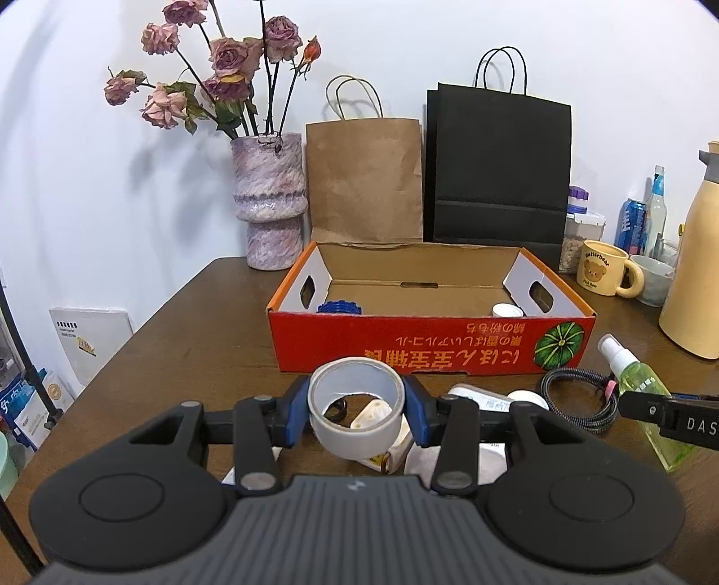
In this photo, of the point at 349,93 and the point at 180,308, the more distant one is the point at 349,93.
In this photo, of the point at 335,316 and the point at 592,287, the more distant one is the point at 592,287.
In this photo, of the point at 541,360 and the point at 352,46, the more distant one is the point at 352,46.
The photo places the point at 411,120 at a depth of 529 mm.
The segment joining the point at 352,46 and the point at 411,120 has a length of 200 mm.
